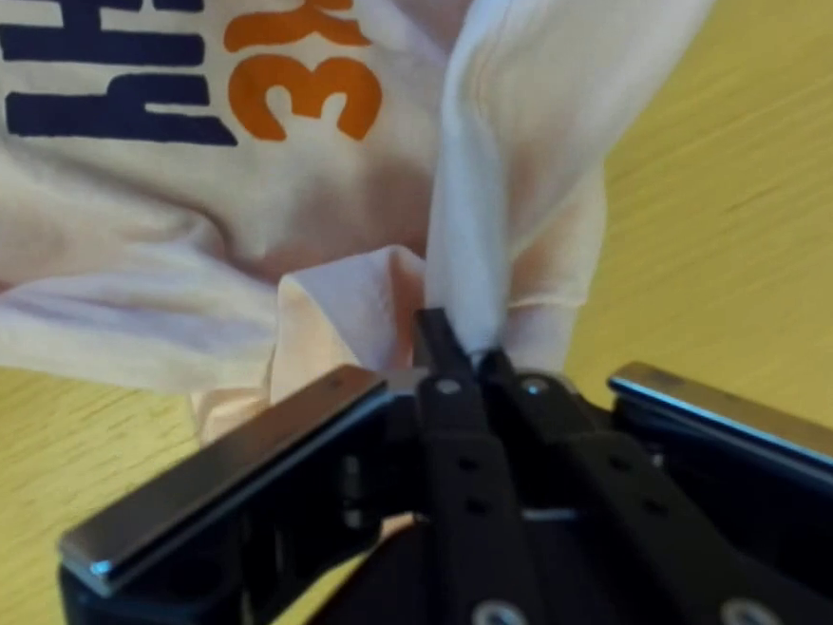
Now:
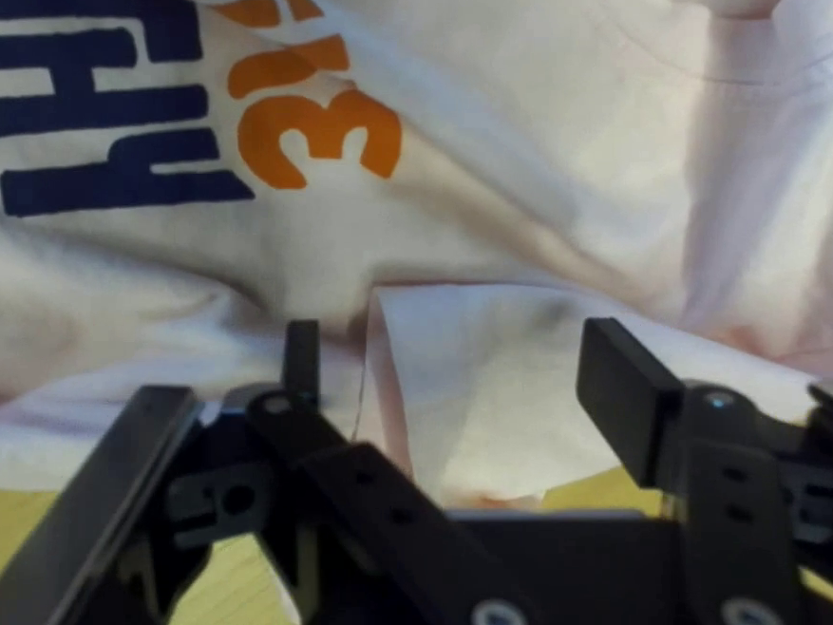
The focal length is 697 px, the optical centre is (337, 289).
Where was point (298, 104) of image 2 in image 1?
[287, 64]
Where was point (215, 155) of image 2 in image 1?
[205, 101]
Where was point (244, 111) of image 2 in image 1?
[236, 64]
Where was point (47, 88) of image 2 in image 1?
[57, 21]
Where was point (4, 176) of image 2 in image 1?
[10, 97]
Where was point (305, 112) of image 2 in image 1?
[292, 72]
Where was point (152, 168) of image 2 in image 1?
[146, 106]
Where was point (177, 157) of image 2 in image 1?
[170, 99]
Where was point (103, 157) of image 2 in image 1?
[102, 90]
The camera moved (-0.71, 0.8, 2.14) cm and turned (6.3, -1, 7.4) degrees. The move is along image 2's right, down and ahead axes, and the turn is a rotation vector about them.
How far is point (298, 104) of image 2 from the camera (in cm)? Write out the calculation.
Match in image 1: (287, 64)
Lens distortion: small
Corrected for the turn = (287, 64) rotated by (-6.3, 1, -7.4) degrees = (278, 153)
Disparity in y = 153 - 104 = 49 px
Pixels from centre = 153 - 289 = -136 px
Depth = (focal length * move down - pixels from centre * move ahead) / disparity = (697 * 0.8 - (-136) * 2.14) / 49 = (557.6 - (-291.04)) / 49 = 848.64 / 49 = 17.3 cm
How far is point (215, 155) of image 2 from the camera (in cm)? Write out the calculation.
Match in image 1: (205, 101)
Lens distortion: small
Corrected for the turn = (205, 101) rotated by (-6.3, 1, -7.4) degrees = (203, 199)
Disparity in y = 199 - 155 = 44 px
Pixels from centre = 199 - 289 = -90 px
Depth = (focal length * move down - pixels from centre * move ahead) / disparity = (697 * 0.8 - (-90) * 2.14) / 44 = (557.6 - (-192.6)) / 44 = 750.2 / 44 = 17.1 cm
